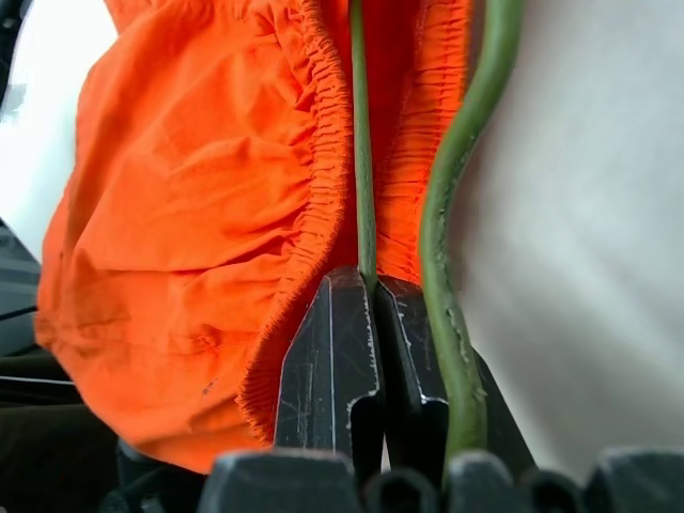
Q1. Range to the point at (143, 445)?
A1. 19.7 centimetres

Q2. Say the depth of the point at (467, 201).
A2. 13.8 centimetres

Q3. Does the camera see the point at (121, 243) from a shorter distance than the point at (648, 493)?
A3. no

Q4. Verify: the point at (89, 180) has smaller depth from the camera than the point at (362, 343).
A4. no

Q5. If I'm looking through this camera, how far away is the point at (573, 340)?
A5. 11.9 centimetres

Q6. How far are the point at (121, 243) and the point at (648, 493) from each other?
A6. 22.0 centimetres

